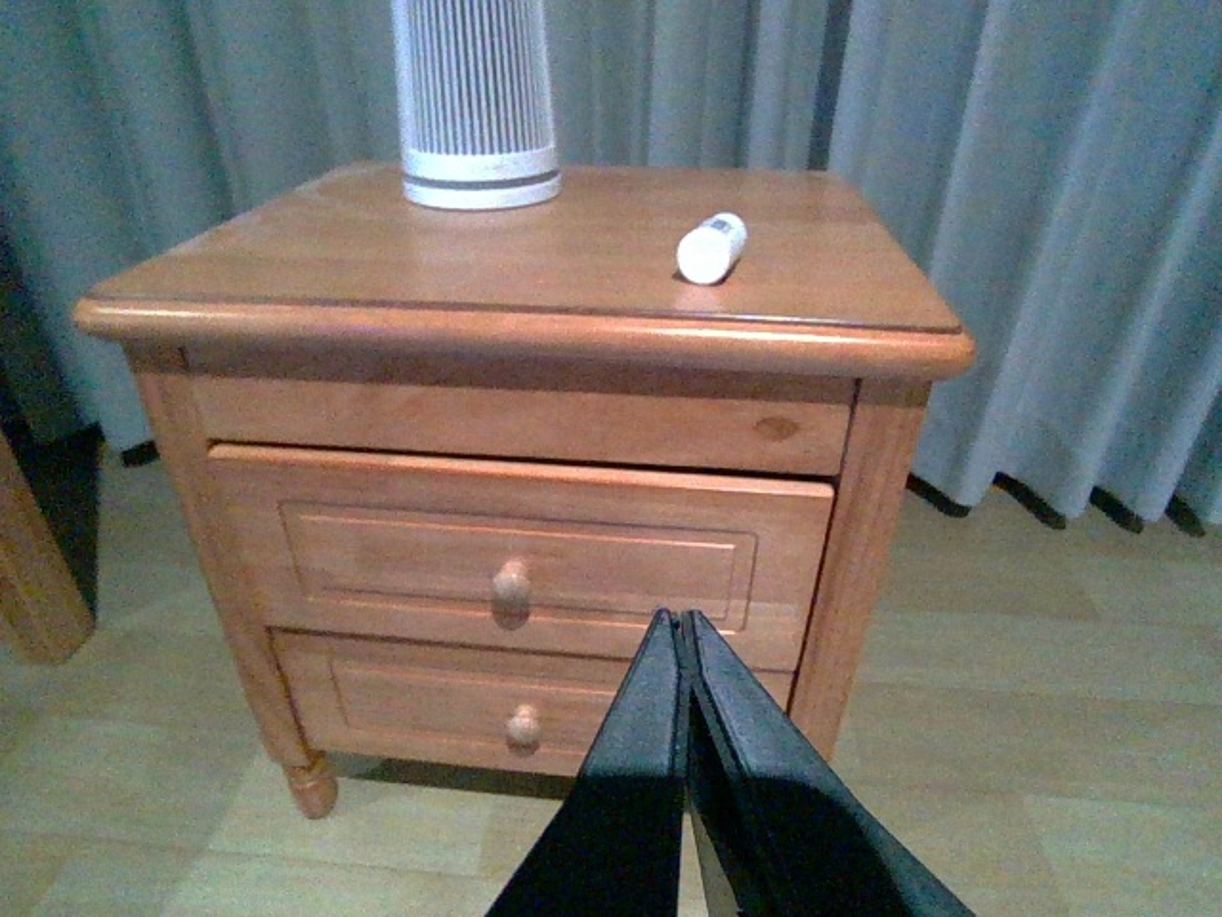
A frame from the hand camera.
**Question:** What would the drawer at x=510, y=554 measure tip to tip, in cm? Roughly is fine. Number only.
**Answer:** 38

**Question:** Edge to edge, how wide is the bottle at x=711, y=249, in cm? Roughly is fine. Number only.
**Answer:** 3

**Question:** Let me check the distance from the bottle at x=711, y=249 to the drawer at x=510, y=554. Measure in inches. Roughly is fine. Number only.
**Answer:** 9

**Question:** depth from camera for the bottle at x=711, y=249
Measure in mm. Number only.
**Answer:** 421

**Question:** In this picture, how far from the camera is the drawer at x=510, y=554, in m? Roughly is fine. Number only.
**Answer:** 0.49

